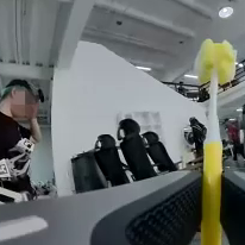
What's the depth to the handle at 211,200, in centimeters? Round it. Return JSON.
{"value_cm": 11}
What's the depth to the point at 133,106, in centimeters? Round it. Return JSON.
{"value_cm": 415}
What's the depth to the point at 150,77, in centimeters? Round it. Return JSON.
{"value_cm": 472}
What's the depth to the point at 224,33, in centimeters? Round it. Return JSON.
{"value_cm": 585}
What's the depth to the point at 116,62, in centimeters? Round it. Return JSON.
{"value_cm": 431}
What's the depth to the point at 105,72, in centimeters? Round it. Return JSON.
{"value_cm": 404}
